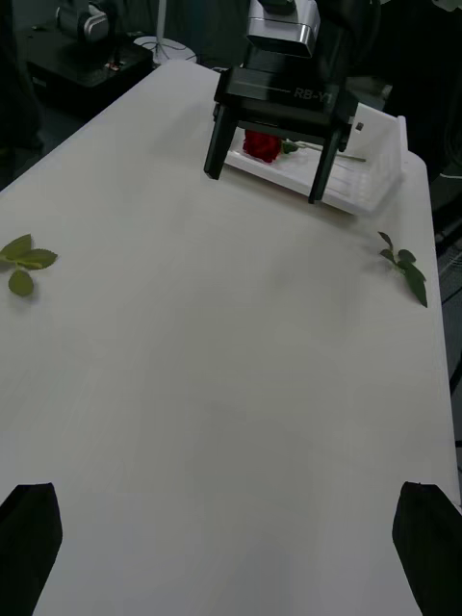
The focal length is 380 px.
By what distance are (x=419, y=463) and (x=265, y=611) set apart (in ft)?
0.831

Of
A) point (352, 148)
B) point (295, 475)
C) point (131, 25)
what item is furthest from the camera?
point (131, 25)

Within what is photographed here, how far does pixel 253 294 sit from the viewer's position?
1.843 feet

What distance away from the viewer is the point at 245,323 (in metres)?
0.527

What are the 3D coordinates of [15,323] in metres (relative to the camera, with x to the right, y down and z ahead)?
(-0.252, 0.018, 0.443)

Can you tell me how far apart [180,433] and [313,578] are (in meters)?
0.192

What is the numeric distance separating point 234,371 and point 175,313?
0.111 m

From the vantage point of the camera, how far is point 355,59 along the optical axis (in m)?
0.313

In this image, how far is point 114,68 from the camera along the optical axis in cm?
204.6

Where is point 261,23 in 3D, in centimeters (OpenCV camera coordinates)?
(2.1, -18.7, 24.5)

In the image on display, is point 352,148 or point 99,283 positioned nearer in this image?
point 99,283

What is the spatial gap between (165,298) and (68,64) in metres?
2.072

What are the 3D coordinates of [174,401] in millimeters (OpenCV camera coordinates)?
(-62, 108, 435)

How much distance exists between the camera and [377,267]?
2.205 ft

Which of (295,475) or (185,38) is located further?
(185,38)

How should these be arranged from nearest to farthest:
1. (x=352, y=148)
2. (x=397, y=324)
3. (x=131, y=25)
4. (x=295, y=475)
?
1. (x=295, y=475)
2. (x=397, y=324)
3. (x=352, y=148)
4. (x=131, y=25)

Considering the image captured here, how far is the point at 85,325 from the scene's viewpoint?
18.28 inches

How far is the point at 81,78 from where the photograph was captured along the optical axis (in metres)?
1.917

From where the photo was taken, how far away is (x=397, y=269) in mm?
681

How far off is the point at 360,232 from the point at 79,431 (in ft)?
1.942

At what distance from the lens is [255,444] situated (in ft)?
1.407

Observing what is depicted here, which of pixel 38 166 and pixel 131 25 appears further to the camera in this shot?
pixel 131 25

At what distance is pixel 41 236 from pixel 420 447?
0.583m
